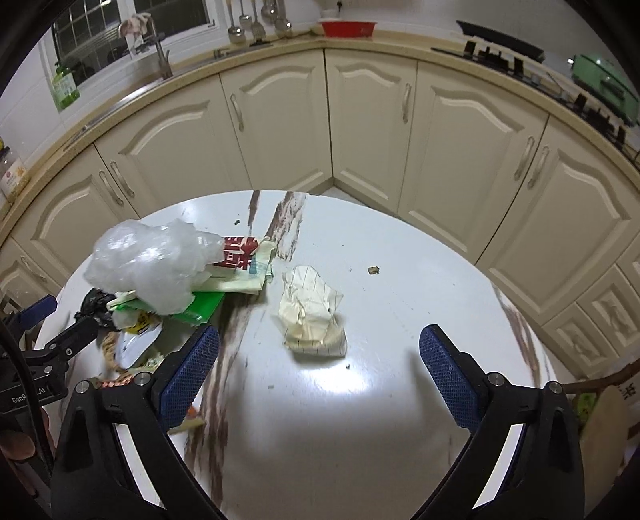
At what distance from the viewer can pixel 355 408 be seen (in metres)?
0.117

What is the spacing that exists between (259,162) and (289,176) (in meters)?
0.182

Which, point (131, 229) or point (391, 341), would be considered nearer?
point (131, 229)

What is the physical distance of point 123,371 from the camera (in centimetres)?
12.1

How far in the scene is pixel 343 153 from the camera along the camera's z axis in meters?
1.041

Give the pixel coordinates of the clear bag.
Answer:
(148, 260)

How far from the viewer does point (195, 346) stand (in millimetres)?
89

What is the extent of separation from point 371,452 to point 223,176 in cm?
87.7

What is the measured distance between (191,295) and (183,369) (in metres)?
0.052

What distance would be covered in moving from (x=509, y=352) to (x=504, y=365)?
0.011 m

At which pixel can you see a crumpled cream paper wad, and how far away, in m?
(312,316), 0.118 m

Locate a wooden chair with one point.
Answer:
(608, 400)

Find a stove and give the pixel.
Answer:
(494,59)

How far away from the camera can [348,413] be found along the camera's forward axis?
0.116 metres

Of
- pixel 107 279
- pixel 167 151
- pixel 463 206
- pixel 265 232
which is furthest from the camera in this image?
pixel 463 206

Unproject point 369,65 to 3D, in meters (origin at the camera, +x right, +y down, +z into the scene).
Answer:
(0.178, -0.646, 0.630)

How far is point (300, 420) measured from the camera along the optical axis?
0.380 ft

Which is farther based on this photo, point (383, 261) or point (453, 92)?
point (453, 92)

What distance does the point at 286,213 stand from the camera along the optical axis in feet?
0.694

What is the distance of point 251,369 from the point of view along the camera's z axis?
5.35 inches

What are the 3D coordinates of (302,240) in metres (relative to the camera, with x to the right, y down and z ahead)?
(-0.011, -0.014, 0.191)
